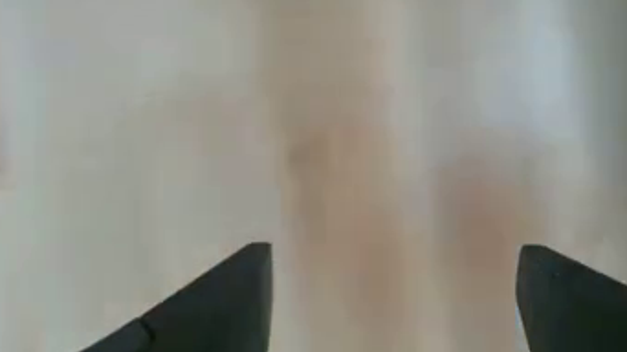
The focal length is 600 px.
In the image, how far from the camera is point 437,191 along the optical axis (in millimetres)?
183

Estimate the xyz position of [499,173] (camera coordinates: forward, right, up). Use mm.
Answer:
(181, 57, 1)

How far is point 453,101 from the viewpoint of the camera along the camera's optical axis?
18.1 cm

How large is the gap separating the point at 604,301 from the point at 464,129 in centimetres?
10.8

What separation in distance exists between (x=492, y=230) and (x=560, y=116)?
41mm

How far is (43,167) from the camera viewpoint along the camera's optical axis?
190 millimetres

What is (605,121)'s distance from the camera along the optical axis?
17.8cm

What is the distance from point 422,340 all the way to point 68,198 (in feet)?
0.392

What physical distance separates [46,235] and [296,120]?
0.285ft

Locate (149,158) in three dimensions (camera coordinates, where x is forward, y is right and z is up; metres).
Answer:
(0.188, -0.051, 0.006)

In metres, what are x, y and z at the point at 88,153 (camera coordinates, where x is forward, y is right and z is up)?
(0.189, -0.070, 0.007)

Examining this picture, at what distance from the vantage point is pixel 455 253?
18.3cm

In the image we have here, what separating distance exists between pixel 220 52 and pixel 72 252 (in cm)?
7.8

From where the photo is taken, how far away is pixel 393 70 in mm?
182

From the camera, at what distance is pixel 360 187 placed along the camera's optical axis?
184 millimetres

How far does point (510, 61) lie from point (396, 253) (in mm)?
69

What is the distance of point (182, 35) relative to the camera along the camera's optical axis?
0.185 metres

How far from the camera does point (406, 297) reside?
185 mm
